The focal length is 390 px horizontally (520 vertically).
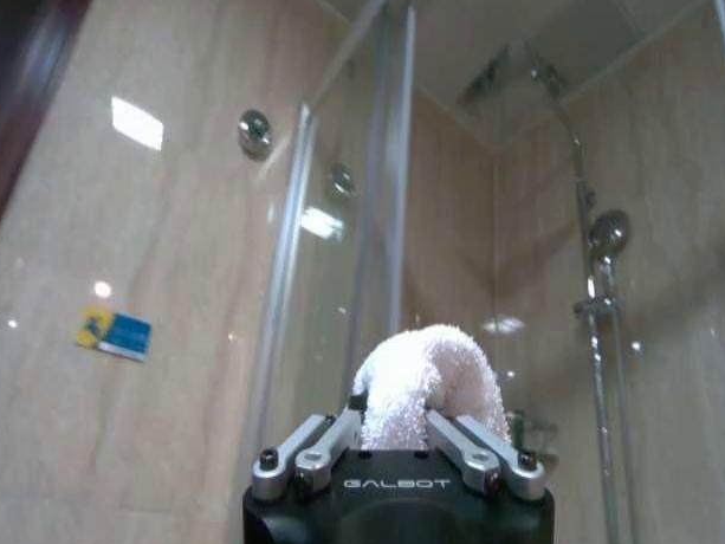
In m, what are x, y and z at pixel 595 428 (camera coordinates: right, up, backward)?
(0.587, -0.295, -0.952)

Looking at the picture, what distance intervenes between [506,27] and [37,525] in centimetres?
147.7

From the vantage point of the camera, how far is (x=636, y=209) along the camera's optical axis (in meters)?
1.061

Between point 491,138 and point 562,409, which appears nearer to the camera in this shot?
point 562,409

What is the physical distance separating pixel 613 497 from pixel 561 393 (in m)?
0.229

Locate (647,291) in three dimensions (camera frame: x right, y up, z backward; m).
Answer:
(0.718, -0.037, -0.955)

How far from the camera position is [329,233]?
842 mm

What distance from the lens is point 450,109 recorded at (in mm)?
1493

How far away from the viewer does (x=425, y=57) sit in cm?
134.7

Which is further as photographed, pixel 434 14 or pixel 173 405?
pixel 434 14

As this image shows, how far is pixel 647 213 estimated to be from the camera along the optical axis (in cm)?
103.2

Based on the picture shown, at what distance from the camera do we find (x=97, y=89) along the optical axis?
0.842m

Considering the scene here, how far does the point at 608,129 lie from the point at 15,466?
1.580 meters

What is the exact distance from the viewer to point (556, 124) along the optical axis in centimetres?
139.3

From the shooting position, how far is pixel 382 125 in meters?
0.713

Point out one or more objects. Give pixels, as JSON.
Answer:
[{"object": "towel", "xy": [427, 369]}]

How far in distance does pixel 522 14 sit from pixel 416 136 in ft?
1.399

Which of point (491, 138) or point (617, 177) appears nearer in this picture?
point (617, 177)
